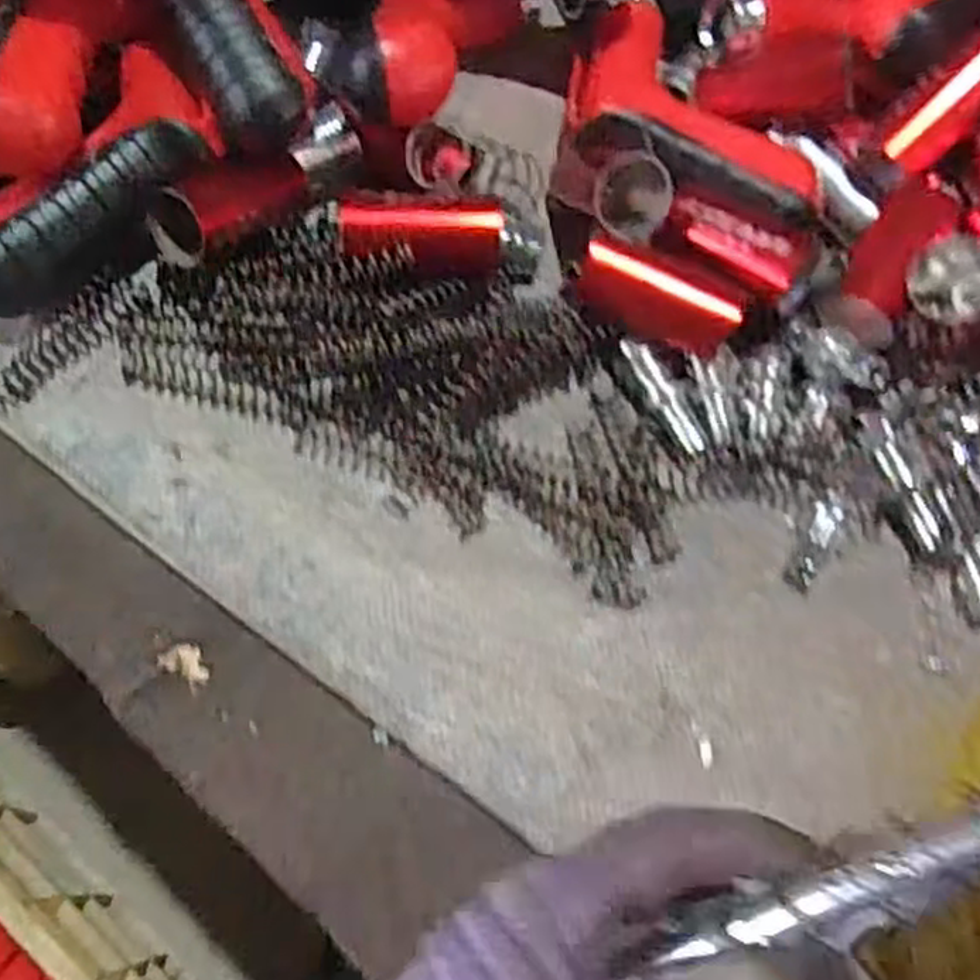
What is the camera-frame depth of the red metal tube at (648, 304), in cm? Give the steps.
Opposite edges: (579, 260), (731, 340)
Physical span parallel to the image plane ≈ 6.7 cm
Apparent span = √((731 − 579)² + (340 − 260)²) = 172 px
Focal length ≈ 970 px
Distance = focal length × physical span ÷ apparent span = 970 × 6.7 ÷ 172 = 37.8 cm
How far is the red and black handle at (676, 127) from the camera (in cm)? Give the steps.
Opposite edges: (599, 17), (805, 225)
Physical span parallel to the image plane ≈ 12.6 cm
Apparent span = √((805 − 599)² + (225 − 17)²) = 293 px
Distance = focal length × physical span ÷ apparent span = 970 × 12.6 ÷ 293 = 41.7 cm
